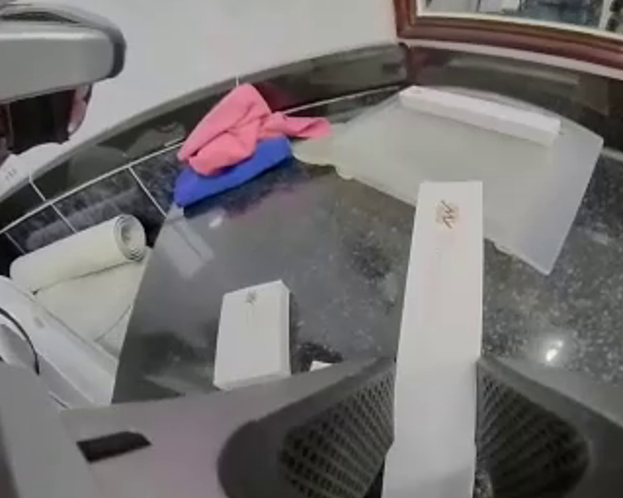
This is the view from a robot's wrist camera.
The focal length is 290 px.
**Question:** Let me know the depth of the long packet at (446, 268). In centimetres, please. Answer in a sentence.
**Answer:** I'd estimate 11.1 cm.

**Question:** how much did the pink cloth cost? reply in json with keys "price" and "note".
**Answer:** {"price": null, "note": "can't tell the price from a photo"}

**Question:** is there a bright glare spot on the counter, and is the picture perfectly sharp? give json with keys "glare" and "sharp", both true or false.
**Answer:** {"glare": true, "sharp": false}

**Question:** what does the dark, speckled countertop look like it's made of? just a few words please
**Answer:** polished stone, maybe granite

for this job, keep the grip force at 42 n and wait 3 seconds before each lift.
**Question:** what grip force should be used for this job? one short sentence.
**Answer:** the grip force should be 42 n.

